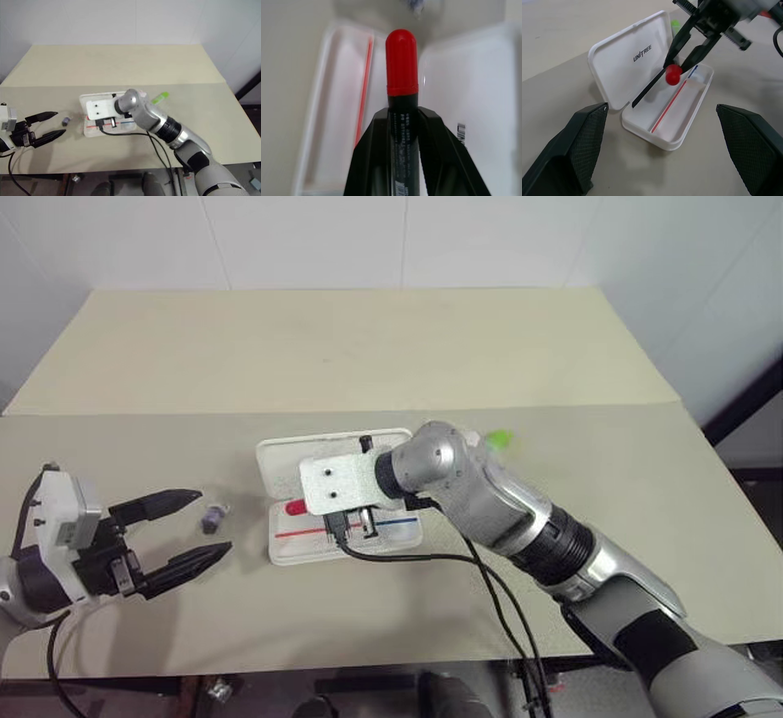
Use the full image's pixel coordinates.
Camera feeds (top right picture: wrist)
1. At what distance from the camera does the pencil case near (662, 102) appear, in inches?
8.4 in
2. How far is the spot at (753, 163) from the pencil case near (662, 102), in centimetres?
15.1 cm
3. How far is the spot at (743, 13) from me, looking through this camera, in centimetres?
16.9 cm
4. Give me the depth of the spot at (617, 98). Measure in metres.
0.168 m
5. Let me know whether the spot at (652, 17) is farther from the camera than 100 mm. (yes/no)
Yes
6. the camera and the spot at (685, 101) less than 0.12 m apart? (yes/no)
No
